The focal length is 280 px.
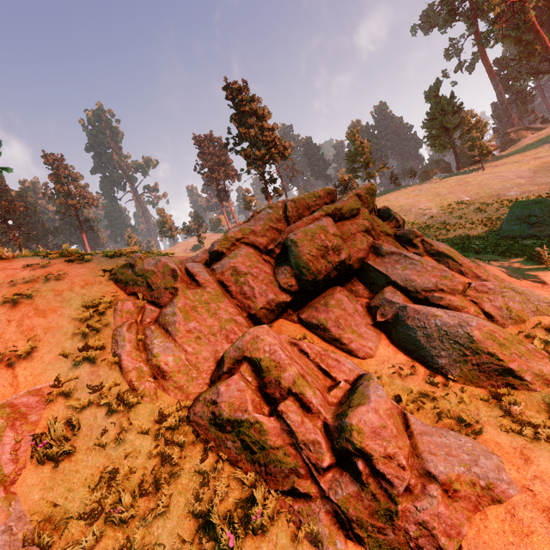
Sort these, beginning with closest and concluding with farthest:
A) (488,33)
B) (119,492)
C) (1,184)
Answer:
(119,492)
(488,33)
(1,184)

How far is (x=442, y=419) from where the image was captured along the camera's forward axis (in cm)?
515

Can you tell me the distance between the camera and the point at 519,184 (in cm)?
3173

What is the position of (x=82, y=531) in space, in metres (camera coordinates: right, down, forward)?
(-2.78, 3.70, 3.97)

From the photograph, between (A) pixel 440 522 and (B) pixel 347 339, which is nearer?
(A) pixel 440 522

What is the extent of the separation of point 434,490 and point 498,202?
3433 centimetres

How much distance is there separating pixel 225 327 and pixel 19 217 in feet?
298

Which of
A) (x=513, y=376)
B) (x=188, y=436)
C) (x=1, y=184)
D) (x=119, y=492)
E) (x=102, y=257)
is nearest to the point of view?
(x=119, y=492)

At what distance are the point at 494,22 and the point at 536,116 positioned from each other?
41722mm

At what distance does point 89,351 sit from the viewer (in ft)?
18.9

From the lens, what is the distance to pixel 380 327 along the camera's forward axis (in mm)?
7855

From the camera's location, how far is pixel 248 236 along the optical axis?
27.9 feet

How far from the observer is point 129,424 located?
5.08 meters

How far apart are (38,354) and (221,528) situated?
189 inches

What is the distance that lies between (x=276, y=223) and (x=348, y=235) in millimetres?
2455

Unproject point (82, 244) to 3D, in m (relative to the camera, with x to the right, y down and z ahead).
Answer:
(-53.34, -8.47, 76.38)

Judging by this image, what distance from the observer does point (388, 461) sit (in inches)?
156

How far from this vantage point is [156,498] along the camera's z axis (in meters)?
4.34

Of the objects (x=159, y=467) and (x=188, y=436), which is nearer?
(x=159, y=467)

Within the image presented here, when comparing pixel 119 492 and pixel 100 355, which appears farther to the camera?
pixel 100 355

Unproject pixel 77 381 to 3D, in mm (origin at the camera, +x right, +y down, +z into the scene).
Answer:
(-3905, 2102, 5445)

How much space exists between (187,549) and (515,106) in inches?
4030

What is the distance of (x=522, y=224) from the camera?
808 inches
